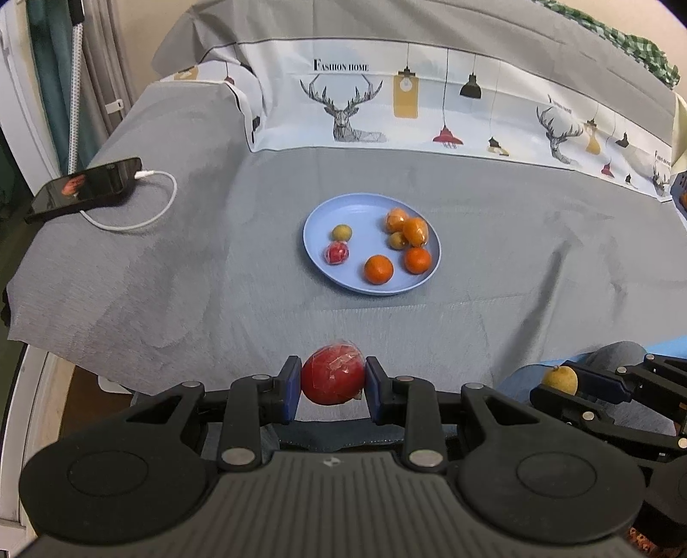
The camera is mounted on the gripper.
camera distance point (265,366) minus point (65,283) (centimeters) ... 14
point (587,264) ↔ point (153,313) distance (centimeters) ... 70
point (550,291) depth from viewpoint (centimeters) ... 42
larger camera distance point (431,443) or point (153,313) ... point (153,313)
